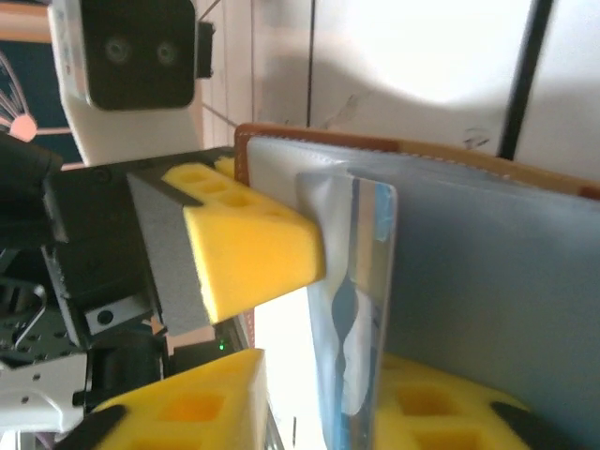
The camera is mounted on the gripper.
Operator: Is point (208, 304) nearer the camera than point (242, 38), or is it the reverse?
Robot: Point (208, 304)
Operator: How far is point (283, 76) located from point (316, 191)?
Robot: Roughly 0.109 meters
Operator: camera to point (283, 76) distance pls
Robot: Roughly 0.179 meters
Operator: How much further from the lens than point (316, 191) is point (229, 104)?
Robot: Roughly 0.230 meters
